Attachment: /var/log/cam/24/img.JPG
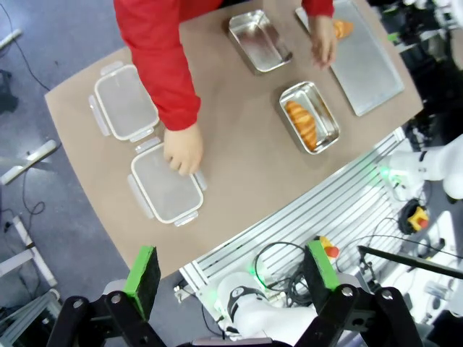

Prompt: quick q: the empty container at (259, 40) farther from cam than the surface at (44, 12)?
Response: No.

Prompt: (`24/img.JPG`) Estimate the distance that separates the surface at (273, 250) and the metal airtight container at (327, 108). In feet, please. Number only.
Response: 1.6

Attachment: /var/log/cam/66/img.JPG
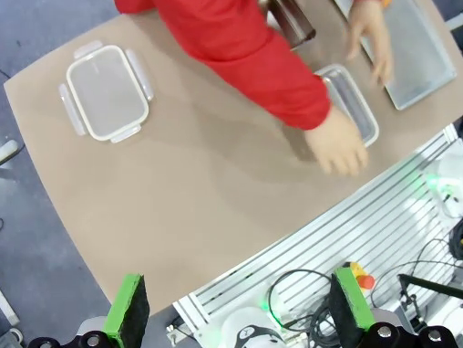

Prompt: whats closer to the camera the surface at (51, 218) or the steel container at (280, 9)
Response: steel container at (280, 9)

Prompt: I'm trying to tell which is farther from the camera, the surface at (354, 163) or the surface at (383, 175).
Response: surface at (383, 175)

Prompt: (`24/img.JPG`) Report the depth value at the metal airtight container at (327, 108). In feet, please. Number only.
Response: 2.2

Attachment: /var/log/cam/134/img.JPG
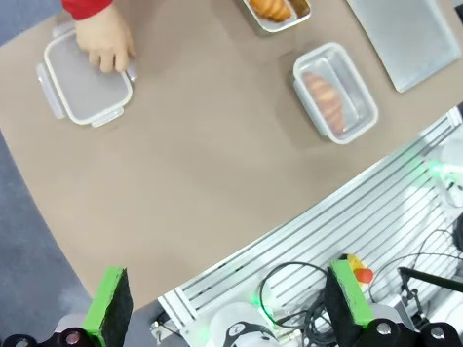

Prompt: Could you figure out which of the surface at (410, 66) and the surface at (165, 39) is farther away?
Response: surface at (410, 66)

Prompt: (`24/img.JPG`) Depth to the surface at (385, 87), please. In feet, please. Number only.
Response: 2.6

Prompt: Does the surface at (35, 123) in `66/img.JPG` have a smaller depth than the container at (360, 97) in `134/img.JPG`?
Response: Yes.

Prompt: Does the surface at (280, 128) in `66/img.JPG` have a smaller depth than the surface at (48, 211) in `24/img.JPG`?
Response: Yes.

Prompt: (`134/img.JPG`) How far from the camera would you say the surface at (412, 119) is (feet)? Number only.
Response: 2.6

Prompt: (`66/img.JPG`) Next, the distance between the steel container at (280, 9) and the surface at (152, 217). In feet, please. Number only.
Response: 1.8

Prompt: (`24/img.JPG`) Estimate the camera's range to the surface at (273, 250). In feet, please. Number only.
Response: 2.8

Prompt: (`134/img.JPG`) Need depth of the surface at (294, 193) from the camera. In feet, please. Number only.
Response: 2.3

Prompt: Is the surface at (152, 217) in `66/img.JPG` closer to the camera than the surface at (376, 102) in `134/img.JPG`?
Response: Yes.

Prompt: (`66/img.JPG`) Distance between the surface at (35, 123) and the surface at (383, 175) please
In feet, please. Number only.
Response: 3.0

